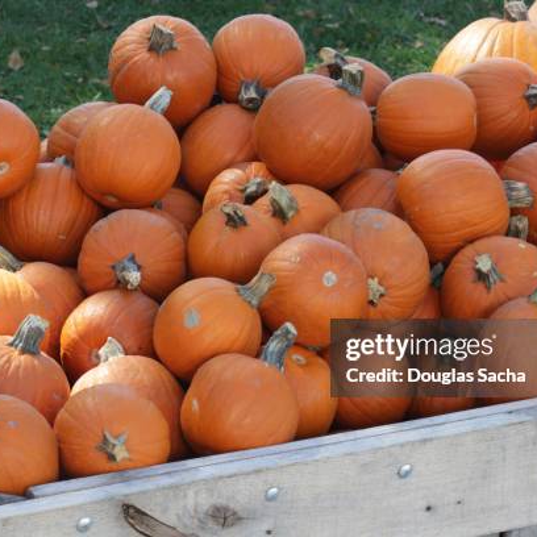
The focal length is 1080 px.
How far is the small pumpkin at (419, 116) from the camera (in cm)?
284.4
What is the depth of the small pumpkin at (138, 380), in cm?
223.8
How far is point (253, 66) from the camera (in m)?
3.096
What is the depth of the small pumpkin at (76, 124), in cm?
302.5
